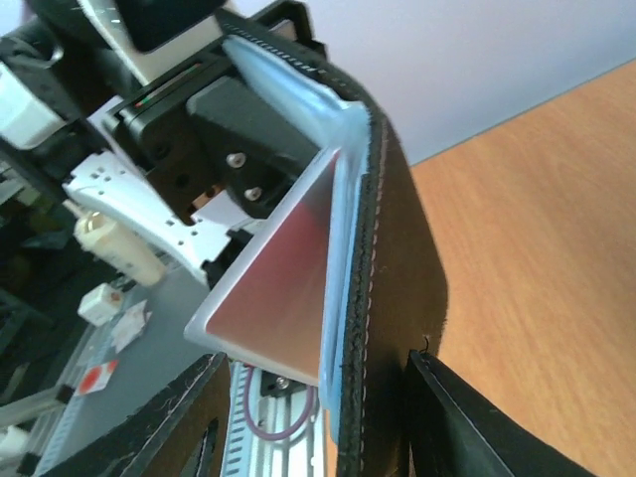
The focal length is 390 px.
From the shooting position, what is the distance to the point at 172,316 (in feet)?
2.275

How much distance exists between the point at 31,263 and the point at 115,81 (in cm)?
565.5

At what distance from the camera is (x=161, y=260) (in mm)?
866

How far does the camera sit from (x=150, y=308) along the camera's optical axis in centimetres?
75.5

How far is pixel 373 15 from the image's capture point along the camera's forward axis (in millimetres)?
565

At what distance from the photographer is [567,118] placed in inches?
20.55

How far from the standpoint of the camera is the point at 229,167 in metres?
0.158

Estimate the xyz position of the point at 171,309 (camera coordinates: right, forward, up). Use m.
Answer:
(-0.263, 0.712, -0.135)

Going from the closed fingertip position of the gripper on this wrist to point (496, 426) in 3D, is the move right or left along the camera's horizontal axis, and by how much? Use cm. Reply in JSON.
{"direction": "right", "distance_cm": 2.7}

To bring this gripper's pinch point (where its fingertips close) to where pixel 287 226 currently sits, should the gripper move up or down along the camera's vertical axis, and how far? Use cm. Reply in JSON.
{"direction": "up", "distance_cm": 3.6}

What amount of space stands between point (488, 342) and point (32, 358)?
3690mm

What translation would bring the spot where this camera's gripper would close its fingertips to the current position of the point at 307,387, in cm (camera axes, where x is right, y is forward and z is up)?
(-0.9, 33.9, -13.5)

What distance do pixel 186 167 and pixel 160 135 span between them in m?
0.020

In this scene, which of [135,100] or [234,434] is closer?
[135,100]

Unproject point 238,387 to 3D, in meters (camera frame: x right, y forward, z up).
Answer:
(-0.098, 0.493, -0.192)

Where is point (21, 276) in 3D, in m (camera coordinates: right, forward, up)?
(-3.487, 4.586, -0.488)

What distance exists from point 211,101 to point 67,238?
18.529 ft

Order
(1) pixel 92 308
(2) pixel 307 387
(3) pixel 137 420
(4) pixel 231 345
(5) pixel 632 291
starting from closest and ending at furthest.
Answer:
(3) pixel 137 420 < (4) pixel 231 345 < (5) pixel 632 291 < (2) pixel 307 387 < (1) pixel 92 308

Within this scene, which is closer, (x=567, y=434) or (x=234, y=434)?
(x=567, y=434)

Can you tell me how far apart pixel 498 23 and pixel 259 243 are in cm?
64.8

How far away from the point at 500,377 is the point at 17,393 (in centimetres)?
349.3

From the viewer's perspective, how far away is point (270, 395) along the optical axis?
45.3 centimetres

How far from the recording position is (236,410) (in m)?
0.468

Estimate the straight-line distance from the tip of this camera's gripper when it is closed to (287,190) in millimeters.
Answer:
95

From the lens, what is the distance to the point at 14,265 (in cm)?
460.5

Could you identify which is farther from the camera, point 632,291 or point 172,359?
point 172,359

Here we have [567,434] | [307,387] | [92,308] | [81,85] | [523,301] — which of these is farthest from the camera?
[92,308]
